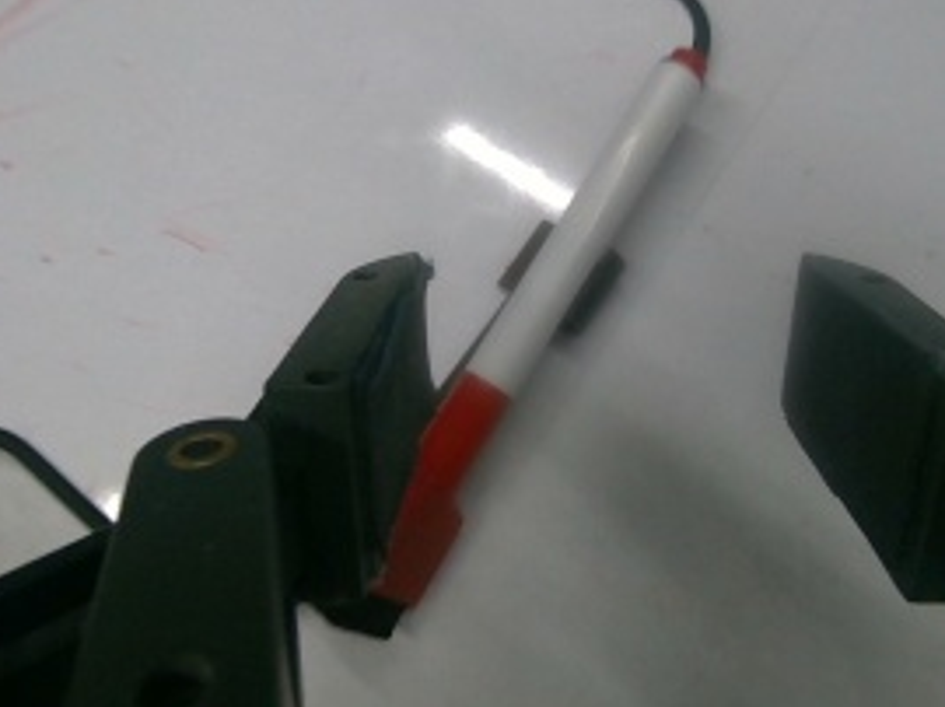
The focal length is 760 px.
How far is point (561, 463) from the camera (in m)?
0.136
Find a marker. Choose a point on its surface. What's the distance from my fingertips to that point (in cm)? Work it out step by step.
Where the fingertips would meet: at (608, 334), depth ≈ 11.2 cm
Marker: at (519, 334), depth ≈ 14.1 cm
Ahead = object depth - fingertip depth = 14.1 - 11.2 = 2.9 cm
Right of the fingertips ≈ -1.4 cm
Down from the fingertips ≈ 0.2 cm
Total distance = √(ahead² + right² + down²) = √(2.9² + (-1.4)² + 0.2²) = 3.2 cm
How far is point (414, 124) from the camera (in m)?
0.164
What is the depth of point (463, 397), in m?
0.138
